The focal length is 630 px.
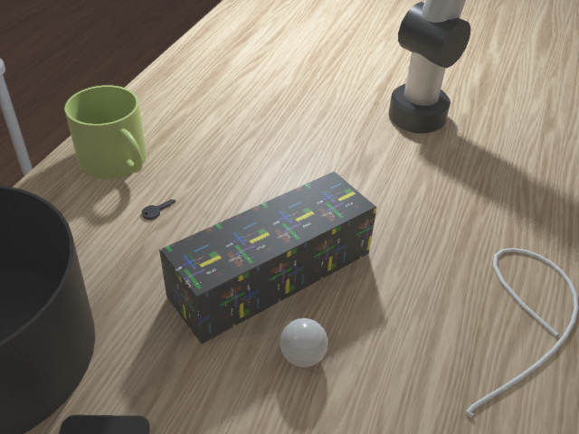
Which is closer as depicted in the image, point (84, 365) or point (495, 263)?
point (84, 365)

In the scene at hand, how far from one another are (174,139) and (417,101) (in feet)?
1.050

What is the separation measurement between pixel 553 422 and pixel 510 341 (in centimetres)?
8.5

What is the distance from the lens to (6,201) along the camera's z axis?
56.9 cm

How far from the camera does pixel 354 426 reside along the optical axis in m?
0.528

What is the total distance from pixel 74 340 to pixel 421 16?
53.9cm

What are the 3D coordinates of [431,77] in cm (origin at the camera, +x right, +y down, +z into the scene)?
(18.0, -17.7, 79.4)

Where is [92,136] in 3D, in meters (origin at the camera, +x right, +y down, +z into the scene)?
(-0.221, -0.090, 0.707)

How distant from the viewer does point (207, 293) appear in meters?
0.541

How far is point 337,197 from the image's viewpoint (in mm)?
634

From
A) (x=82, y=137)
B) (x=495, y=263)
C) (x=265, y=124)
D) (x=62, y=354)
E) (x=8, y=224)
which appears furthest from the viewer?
(x=265, y=124)

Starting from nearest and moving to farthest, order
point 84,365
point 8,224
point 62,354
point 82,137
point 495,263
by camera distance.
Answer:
point 62,354
point 84,365
point 8,224
point 495,263
point 82,137

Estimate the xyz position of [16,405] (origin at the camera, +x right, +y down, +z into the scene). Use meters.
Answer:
(-0.211, 0.146, 0.486)

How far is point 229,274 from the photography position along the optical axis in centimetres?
55.4

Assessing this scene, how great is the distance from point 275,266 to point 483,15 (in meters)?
0.747

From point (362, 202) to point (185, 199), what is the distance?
0.708ft

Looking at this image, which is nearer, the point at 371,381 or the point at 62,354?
the point at 62,354

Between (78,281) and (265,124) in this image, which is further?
(265,124)

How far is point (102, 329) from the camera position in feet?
1.937

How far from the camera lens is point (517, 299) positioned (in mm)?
629

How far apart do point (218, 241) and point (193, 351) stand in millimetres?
103

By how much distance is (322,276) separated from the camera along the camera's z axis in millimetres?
641

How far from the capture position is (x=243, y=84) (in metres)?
0.912
